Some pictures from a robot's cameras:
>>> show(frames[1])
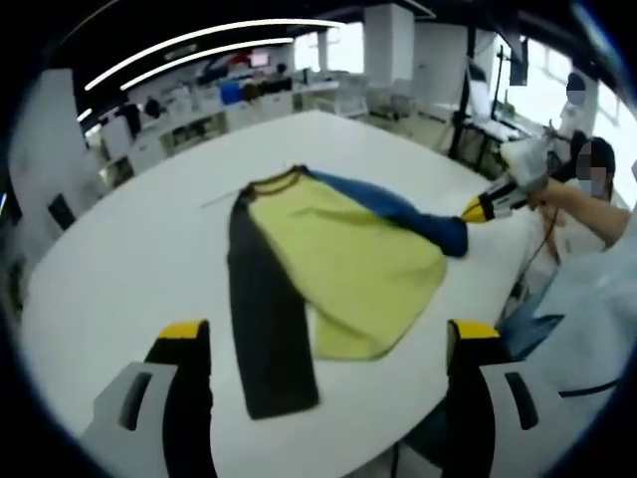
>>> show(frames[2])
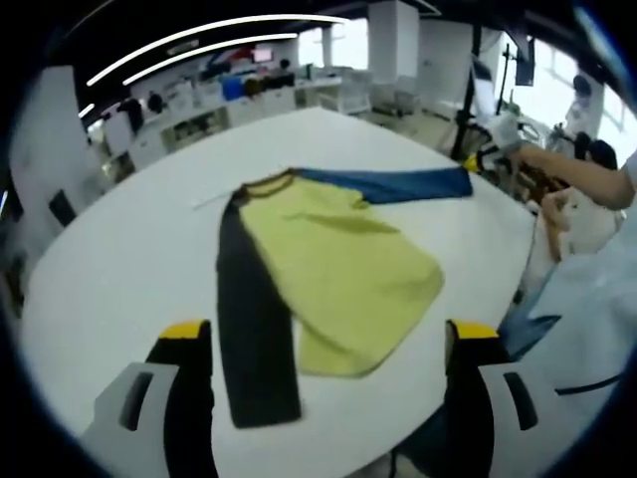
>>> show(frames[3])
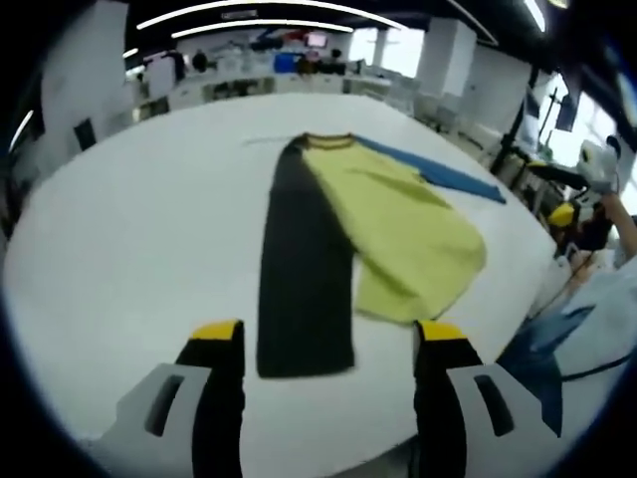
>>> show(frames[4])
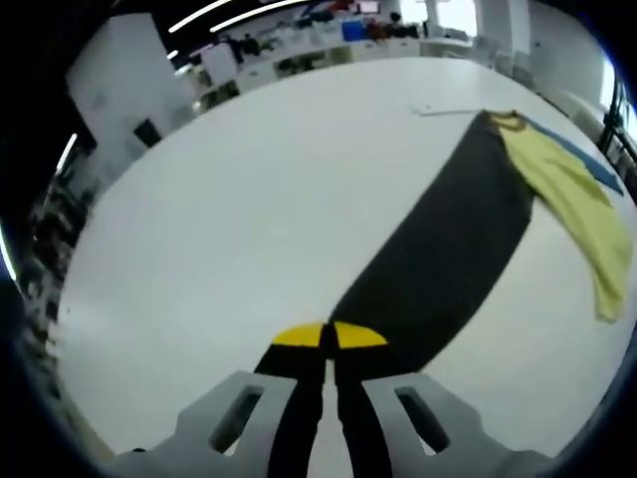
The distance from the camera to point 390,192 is 9 inches.
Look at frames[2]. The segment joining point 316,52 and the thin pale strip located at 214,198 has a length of 243 inches.
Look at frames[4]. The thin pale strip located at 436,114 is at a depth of 12 inches.
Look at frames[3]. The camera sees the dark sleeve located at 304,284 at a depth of 9 inches.
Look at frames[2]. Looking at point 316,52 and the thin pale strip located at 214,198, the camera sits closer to the thin pale strip located at 214,198.
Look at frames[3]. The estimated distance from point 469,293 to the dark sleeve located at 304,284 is 9 inches.
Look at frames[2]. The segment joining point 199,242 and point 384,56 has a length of 182 inches.
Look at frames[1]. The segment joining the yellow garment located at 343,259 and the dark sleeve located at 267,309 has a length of 5 inches.
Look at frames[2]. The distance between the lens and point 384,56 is 117 inches.
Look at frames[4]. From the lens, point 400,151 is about 10 inches away.
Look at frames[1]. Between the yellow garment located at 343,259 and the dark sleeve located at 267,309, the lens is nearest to the dark sleeve.
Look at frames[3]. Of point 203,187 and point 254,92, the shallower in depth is point 203,187.
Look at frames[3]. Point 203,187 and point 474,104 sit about 199 inches from each other.
